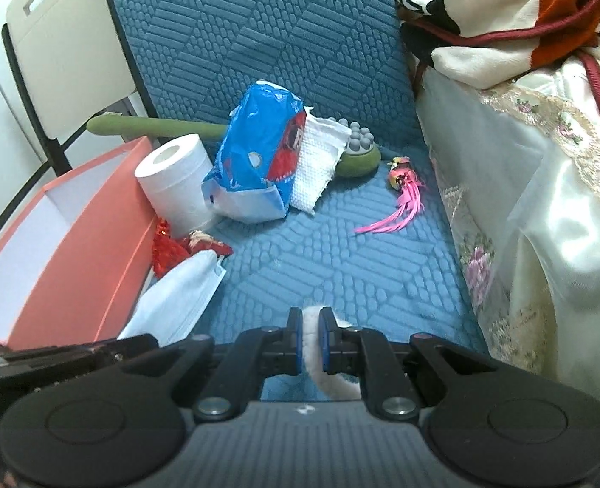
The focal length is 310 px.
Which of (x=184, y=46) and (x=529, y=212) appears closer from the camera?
(x=529, y=212)

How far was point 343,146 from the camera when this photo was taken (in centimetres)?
33.4

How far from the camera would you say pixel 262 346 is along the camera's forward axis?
0.087 m

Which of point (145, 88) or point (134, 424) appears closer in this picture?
point (134, 424)

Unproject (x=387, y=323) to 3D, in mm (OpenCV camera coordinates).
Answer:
(69, 64, 234)

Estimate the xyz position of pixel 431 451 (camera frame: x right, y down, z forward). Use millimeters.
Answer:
(22, 36, 41)

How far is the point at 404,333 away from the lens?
22.2cm

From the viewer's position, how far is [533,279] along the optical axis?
136 mm

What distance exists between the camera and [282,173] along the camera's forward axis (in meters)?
0.337

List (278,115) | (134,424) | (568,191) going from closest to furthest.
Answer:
(134,424) < (568,191) < (278,115)

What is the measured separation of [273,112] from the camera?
307mm

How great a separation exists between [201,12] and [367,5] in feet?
0.693

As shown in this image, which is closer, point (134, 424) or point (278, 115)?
point (134, 424)

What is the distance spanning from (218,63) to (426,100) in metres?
0.277

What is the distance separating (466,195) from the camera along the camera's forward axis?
0.824 ft

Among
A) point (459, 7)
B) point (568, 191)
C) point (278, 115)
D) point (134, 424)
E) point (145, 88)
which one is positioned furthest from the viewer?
point (145, 88)

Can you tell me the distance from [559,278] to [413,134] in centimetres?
33.1

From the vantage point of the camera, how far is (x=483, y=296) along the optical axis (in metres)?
0.191

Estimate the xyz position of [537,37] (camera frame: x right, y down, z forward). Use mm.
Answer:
(174, -150, 134)

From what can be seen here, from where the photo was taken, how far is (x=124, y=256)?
320 millimetres

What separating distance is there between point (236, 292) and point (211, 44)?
0.315m

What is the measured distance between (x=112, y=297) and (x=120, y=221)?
0.300 ft

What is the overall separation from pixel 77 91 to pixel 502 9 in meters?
0.617
